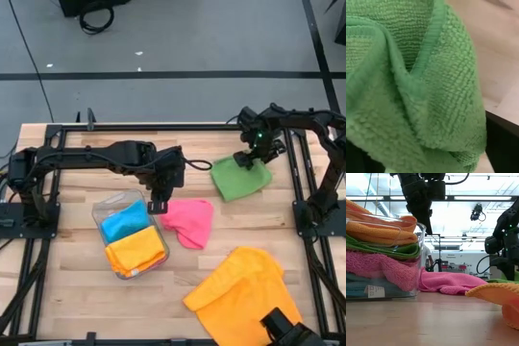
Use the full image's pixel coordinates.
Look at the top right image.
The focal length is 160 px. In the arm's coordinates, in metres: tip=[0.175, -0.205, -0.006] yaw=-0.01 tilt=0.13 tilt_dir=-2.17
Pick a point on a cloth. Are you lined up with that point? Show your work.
Cloth: at (390, 86)
Spot straight below the gripper: (438, 113)
Offset right in the image ≈ -0.024 m
Offset up in the image ≈ 0.032 m
Image right, in the arm's axes = (cos(yaw), sin(yaw)) = (cos(-0.01), sin(-0.01)) = (1.000, -0.010)
Image up, in the arm's axes = (-sin(yaw), cos(yaw)) = (0.010, 1.000)
Move = offset right * image right + offset up * image up = -0.024 * (1.000, -0.010) + 0.032 * (0.010, 1.000) = (-0.024, 0.032) m
Goal = tip + move = (0.175, -0.205) + (-0.024, 0.032) = (0.151, -0.173) m
Distance to move = sqrt((-0.024)^2 + 0.032^2) = 0.040 m
Lined up (within 0.02 m)? 0.040 >= 0.02, so no
